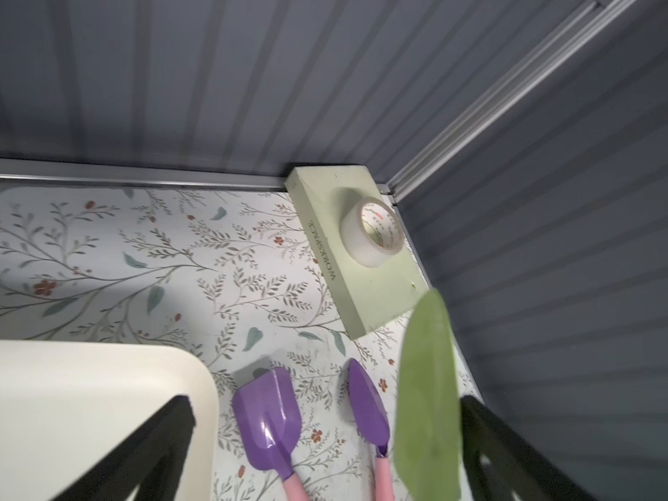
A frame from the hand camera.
### Estimate how far point (413, 227) lies from point (130, 395) in the physical scene.
1. 0.601 metres
2. 0.406 metres
1

### What's the distance from my viewpoint to point (130, 395)?
1. 0.060 metres
2. 0.124 metres
3. 0.258 metres
3

### Which has the larger distance to the camera, point (413, 227) or point (377, 479)?
1. point (377, 479)
2. point (413, 227)
2

### Give me the depth of point (537, 127).
1. 0.103 metres
2. 0.047 metres
3. 0.224 metres
4. 0.486 metres
4

